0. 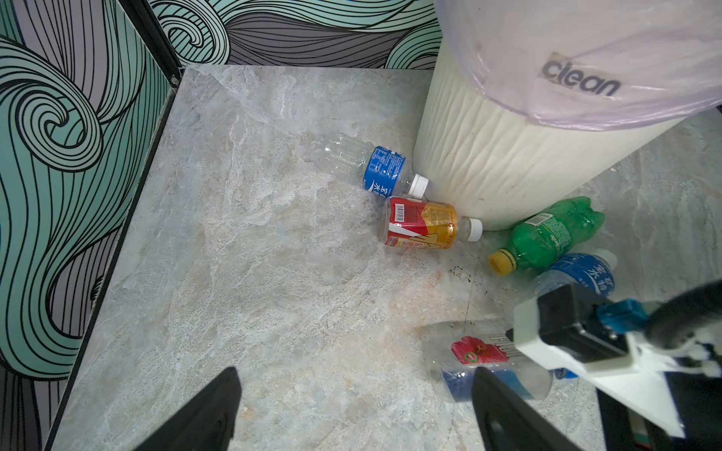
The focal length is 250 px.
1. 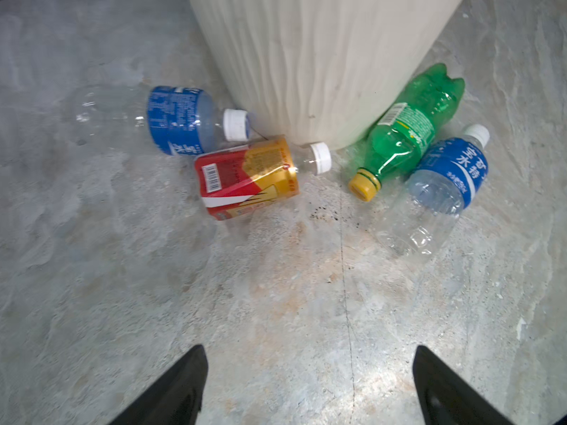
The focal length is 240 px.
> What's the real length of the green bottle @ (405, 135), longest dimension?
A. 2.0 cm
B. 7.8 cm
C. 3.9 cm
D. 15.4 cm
D
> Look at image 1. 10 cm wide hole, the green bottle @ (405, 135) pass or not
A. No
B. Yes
B
